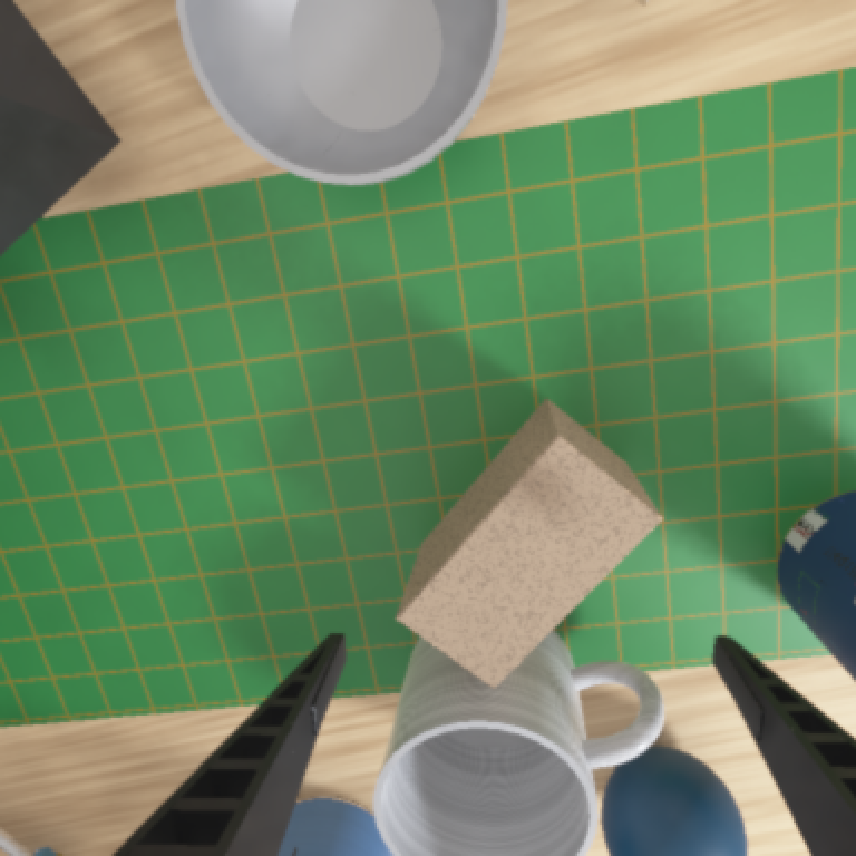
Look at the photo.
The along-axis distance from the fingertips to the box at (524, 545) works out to 3.9 cm.
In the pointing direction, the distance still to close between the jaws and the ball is 5.0 cm.
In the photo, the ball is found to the right of the gripper.
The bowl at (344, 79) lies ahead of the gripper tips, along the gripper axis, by 10.3 cm.
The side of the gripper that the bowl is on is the left.
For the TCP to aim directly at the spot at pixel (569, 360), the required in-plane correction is 2.3 cm to the right and 7.2 cm up.
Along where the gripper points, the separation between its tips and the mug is 8.4 cm.
